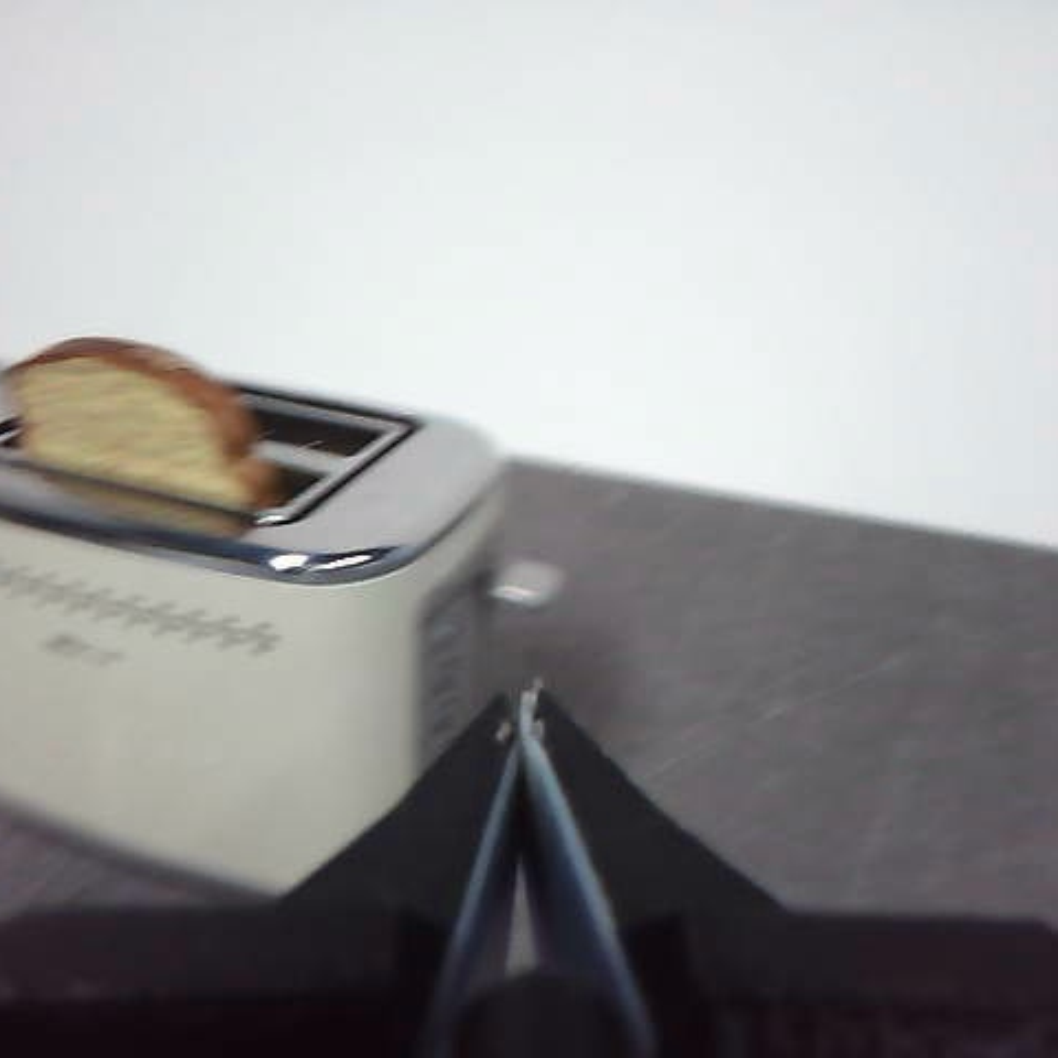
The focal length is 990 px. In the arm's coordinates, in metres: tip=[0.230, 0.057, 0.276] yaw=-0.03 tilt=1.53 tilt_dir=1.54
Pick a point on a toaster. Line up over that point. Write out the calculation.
Toaster: pixel (177, 649)
Spot straight below the gripper: below the picture
Gap right in the picture ≈ -0.118 m
Gap up in the picture ≈ 0.225 m
Picture right, in the arm's axes = (cos(yaw), sin(yaw)) = (cos(-0.03), sin(-0.03)) = (1.000, -0.030)
Picture up, in the arm's axes = (-sin(yaw), cos(yaw)) = (0.030, 1.000)
Move = gap right · picture right + gap up · picture up = -0.118 · (1.000, -0.030) + 0.225 · (0.030, 1.000) = (-0.111, 0.229) m
Target = tip + move = (0.230, 0.057) + (-0.111, 0.229) = (0.119, 0.286) m
Distance to move = √((-0.111)² + 0.229²) = 0.254 m
Already lined up (within 0.02 m)? 0.254 ≥ 0.02, so no
